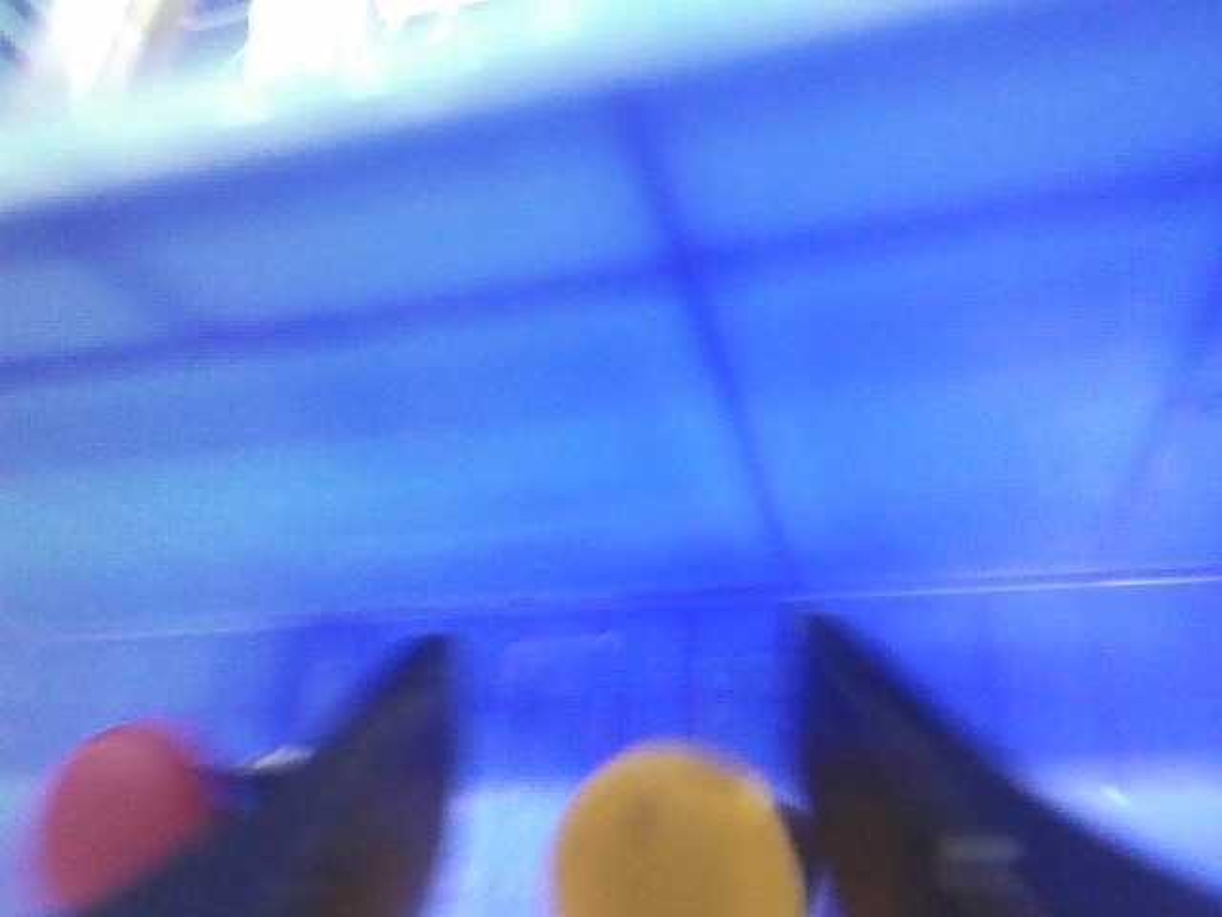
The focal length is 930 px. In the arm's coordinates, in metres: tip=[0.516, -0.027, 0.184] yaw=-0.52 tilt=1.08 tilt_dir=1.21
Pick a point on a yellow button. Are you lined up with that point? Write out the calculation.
Yellow button: at (676, 841)
Where the gripper would land if it went straight down: (677, 766)
Gap right in the picture ≈ 0.000 m
Gap up in the picture ≈ -0.010 m
Picture right, in the arm's axes = (cos(yaw), sin(yaw)) = (cos(-0.52), sin(-0.52)) = (0.868, -0.497)
Picture up, in the arm's axes = (-sin(yaw), cos(yaw)) = (0.497, 0.868)
Move = gap right × picture right + gap up × picture up = 0.000 × (0.868, -0.497) + (-0.010) × (0.497, 0.868) = (-0.005, -0.009) m
Goal = tip + move = (0.516, -0.027) + (-0.005, -0.009) = (0.511, -0.036) m
Length of the move = √((-0.005)² + (-0.009)²) = 0.010 m
Lined up (within 0.02 m)? 0.010 < 0.02, so yes
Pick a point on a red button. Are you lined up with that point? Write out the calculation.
Red button: at (113, 814)
Where the gripper would land if it went straight down: (677, 766)
Gap right in the picture ≈ -0.093 m
Gap up in the picture ≈ 0.003 m
Picture right, in the arm's axes = (cos(yaw), sin(yaw)) = (cos(-0.52), sin(-0.52)) = (0.868, -0.497)
Picture up, in the arm's axes = (-sin(yaw), cos(yaw)) = (0.497, 0.868)
Move = gap right × picture right + gap up × picture up = -0.093 × (0.868, -0.497) + 0.003 × (0.497, 0.868) = (-0.079, 0.049) m
Goal = tip + move = (0.516, -0.027) + (-0.079, 0.049) = (0.437, 0.022) m
Length of the move = √((-0.079)² + 0.049²) = 0.093 m
Lined up (within 0.02 m)? 0.093 ≥ 0.02, so no
